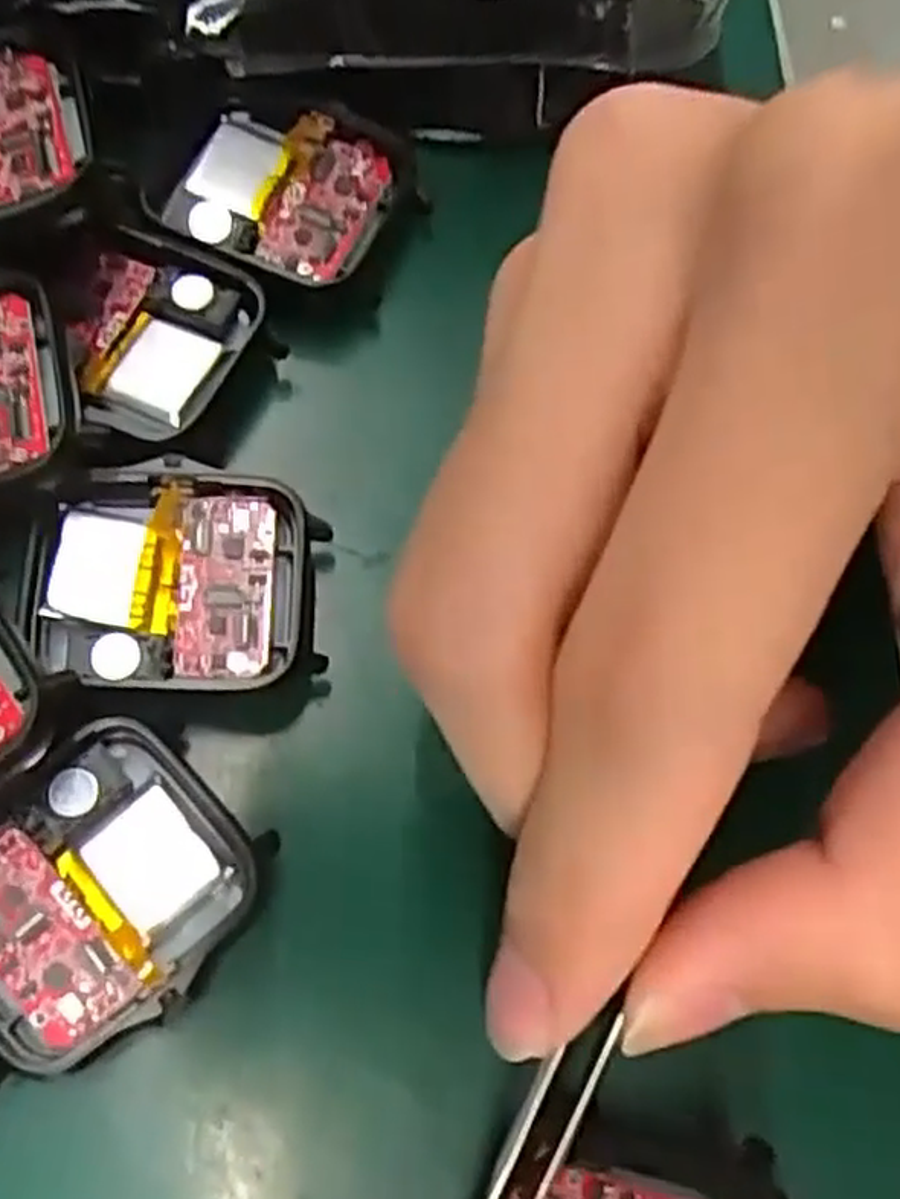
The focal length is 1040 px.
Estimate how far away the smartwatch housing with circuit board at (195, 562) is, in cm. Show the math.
Opposite edges: (30, 537), (333, 537)
Real size ~ 4.6 cm
Size in pixels = 333 - 30 = 303 px
Depth = focal length * real size / size in pixels = 1040 * 4.6 / 303 = 15.8 cm
